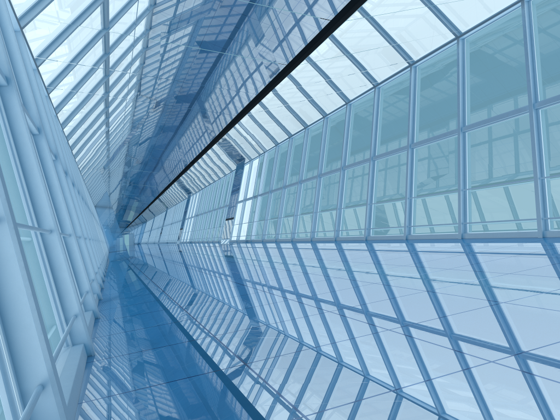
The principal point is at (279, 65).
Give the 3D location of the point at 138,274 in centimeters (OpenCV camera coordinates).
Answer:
(-339, 502, 1111)

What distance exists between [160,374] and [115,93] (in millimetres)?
8995

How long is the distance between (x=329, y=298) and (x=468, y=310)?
5.30ft

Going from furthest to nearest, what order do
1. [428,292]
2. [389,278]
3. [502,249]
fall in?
[502,249] → [389,278] → [428,292]

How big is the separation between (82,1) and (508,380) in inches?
265

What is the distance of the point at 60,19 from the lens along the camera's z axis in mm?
7554

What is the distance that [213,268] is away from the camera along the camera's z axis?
10.0m

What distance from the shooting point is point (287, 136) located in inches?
838

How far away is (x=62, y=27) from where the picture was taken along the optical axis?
25.7ft

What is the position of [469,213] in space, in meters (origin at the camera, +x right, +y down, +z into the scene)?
(17.53, 13.67, 42.82)

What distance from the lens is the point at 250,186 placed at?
985 inches

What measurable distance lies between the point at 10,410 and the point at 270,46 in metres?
59.8

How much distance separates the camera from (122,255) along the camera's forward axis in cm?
2192

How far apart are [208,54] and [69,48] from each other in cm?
265

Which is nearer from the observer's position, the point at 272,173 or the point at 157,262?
the point at 157,262

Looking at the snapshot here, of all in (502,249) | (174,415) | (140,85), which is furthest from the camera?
(140,85)

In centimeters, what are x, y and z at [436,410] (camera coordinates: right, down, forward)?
(62, 137, 183)

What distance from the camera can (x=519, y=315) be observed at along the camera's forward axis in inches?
121

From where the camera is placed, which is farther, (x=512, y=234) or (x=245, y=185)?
(x=245, y=185)

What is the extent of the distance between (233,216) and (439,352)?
2293 cm

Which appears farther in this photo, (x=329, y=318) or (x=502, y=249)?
(x=502, y=249)

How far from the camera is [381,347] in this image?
2.76m

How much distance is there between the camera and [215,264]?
11.1m
